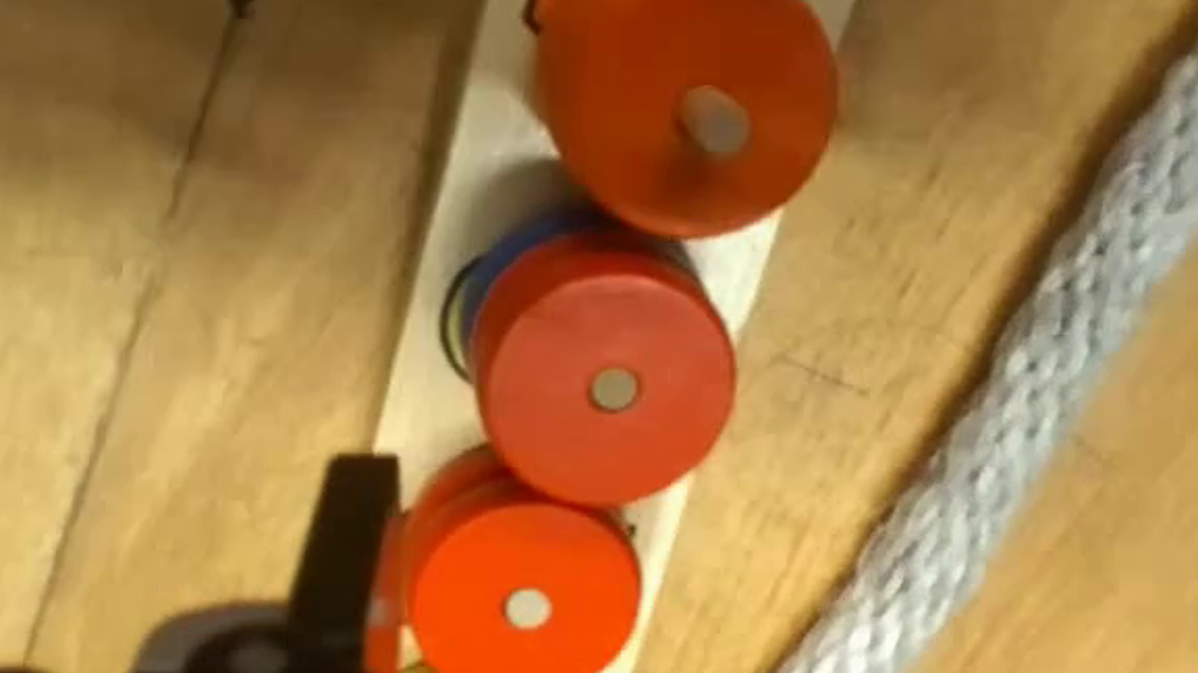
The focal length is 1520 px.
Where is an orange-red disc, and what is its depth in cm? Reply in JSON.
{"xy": [599, 329], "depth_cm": 20.6}
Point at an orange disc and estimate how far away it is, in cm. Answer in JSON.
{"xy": [682, 44], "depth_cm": 19.5}
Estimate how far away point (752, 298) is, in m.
0.247
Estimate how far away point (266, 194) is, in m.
0.237
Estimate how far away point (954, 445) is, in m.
0.258
